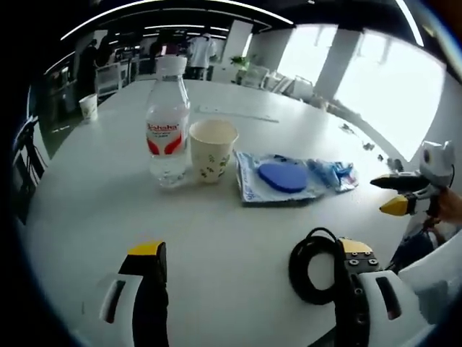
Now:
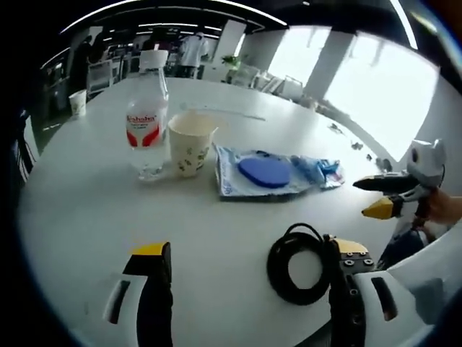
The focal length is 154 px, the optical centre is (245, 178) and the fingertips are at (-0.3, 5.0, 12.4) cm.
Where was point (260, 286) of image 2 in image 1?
[279, 288]
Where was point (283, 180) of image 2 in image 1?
[300, 184]
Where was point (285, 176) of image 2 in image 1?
[302, 180]
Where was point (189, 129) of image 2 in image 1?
[210, 137]
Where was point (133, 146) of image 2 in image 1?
[154, 154]
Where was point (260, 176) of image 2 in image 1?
[279, 181]
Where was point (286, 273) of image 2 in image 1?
[306, 275]
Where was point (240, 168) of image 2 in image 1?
[259, 174]
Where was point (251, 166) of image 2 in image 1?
[270, 171]
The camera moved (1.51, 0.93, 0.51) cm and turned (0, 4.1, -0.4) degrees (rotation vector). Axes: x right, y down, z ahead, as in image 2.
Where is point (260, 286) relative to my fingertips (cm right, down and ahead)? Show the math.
In image 1: (279, 288)
Lens distortion: too large to triangulate
Depth ≈ 14.5 cm
Right of the camera ≈ 1.6 cm
Down from the camera ≈ 12.5 cm
From the fingertips = (right, down, depth) − fingertips = (1.6, 12.5, 14.5) − (-0.3, 5.0, 12.4) = (1.9, 7.5, 2.1) cm
Would closing now pinch that exact spot? no
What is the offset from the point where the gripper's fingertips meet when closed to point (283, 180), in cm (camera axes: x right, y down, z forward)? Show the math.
In image 1: (300, 184)
Lens distortion: small
Corrected for the turn = (300, 184) rotated by (0, -4.1, 0.4) degrees = (288, 184)
Shift in x = 288 − 283 = 5 px, too small to triangulate
Depth ≈ 28.1 cm
Right of the camera = (x − centre x) × depth / focal length = (283 − 245) × 28.1 / 154 = 6.9 cm
Down from the camera = (y − centre y) × depth / focal length = (180 − 178) × 28.1 / 154 = 0.4 cm
From the fingertips = (right, down, depth) − fingertips = (6.9, 0.4, 28.1) − (-0.3, 5.0, 12.4) = (7.2, -4.6, 15.7) cm
Would closing now pinch that exact spot? no
